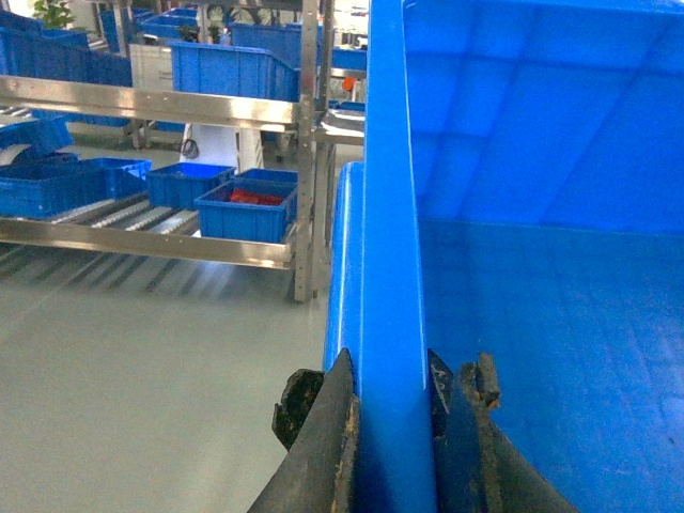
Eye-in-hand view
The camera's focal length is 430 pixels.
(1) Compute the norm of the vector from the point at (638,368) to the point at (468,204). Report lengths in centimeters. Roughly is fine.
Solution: Roughly 15 cm in a straight line.
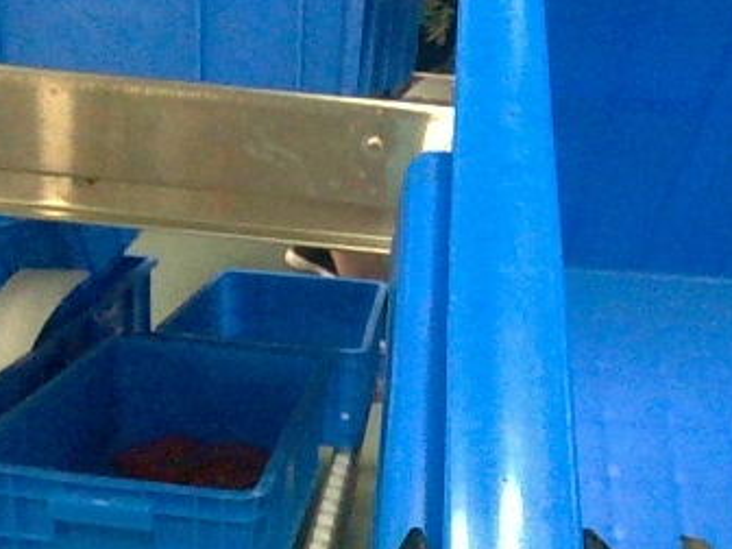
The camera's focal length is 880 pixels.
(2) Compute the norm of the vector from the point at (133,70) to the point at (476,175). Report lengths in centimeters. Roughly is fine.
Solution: Roughly 53 cm in a straight line.
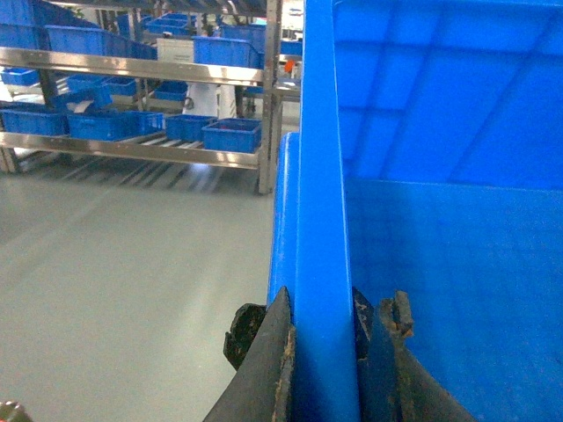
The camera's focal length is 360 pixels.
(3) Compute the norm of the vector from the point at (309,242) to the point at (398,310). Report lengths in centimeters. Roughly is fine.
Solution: Roughly 3 cm in a straight line.
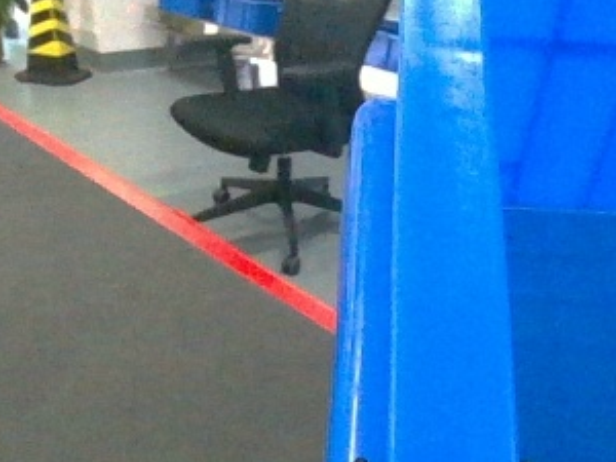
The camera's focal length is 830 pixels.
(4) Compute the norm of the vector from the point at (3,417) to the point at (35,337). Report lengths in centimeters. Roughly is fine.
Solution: Roughly 11 cm in a straight line.
